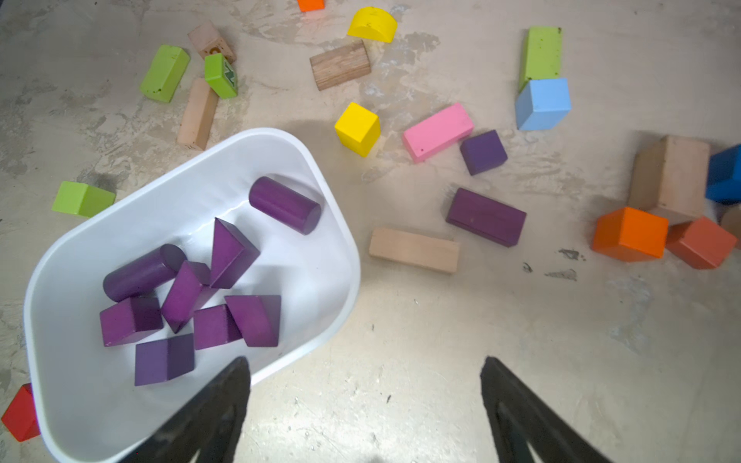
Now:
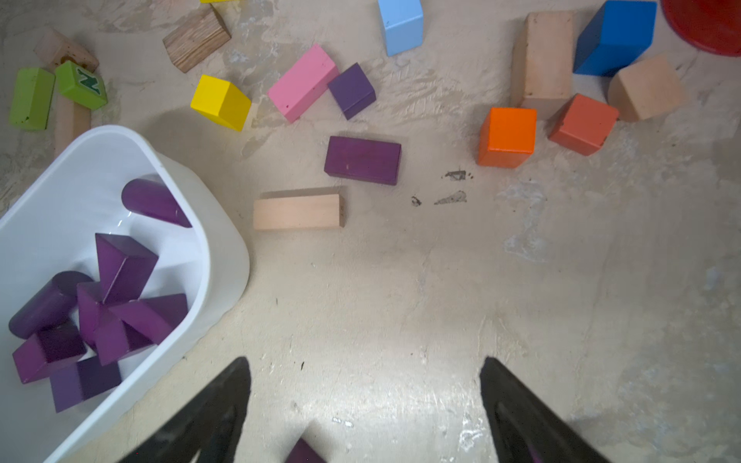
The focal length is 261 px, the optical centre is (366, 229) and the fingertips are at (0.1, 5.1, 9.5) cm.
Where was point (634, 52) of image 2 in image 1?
out of view
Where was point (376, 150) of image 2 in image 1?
[502, 212]
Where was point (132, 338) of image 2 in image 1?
[230, 329]
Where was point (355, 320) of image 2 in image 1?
[450, 367]
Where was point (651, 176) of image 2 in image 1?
out of view
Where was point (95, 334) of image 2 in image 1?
[191, 315]
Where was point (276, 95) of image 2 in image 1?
[412, 137]
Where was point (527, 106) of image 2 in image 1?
[658, 214]
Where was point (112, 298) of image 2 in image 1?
[216, 284]
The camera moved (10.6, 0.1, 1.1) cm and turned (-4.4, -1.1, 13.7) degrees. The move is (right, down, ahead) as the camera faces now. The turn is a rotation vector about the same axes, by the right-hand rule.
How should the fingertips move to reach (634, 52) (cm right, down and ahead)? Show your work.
In image 1: out of view, so can't triangulate
Depth ≈ 17.6 cm
Right of the camera ≈ 18.2 cm
Down from the camera ≈ -11.2 cm
From the fingertips = (right, down, depth) - fingertips = (18.2, -11.2, 17.6) - (0.1, 5.1, 9.5) = (18.1, -16.3, 8.1) cm
Between the fingers? no
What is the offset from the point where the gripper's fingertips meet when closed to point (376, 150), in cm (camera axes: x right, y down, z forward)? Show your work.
In image 1: (502, 212)
Lens distortion: small
With the camera's turn undone = (502, 212) rotated by (4.4, 1.1, -13.7) degrees = (500, 158)
Parallax in x = 500 - 376 = 124 px
Pixels from centre = 500 - 366 = 134 px
Depth = (focal length * move right - pixels from centre * move ahead) / parallax = (261 * 10.6 - 134 * 1.1) / 124 = (2766.6 - 147.4) / 124 = 2619.2 / 124 = 21.1 cm
Right of the camera ≈ 0.8 cm
Down from the camera ≈ -6.0 cm
From the fingertips = (right, down, depth) - fingertips = (0.8, -6.0, 21.1) - (0.1, 5.1, 9.5) = (0.7, -11.1, 11.6) cm
Between the fingers? no
